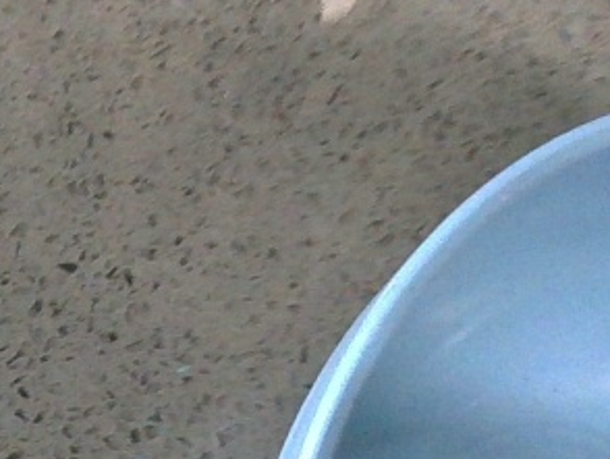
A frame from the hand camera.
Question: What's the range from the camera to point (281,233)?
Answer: roughly 16.6cm

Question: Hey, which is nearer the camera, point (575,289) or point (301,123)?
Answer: point (575,289)

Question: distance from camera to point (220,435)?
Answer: roughly 14.9cm

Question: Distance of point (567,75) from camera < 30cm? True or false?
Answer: true

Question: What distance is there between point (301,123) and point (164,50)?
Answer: roughly 3.2cm

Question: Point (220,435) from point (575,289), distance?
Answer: roughly 6.4cm

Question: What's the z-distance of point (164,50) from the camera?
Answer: roughly 17.4cm

